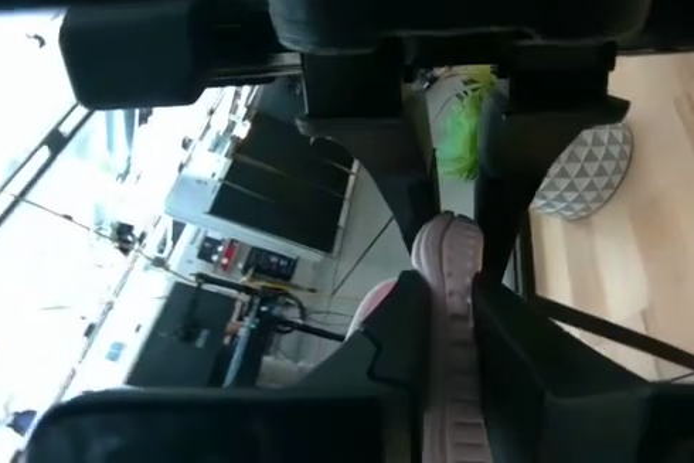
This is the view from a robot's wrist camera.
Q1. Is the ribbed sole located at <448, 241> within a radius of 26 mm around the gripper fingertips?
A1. Yes.

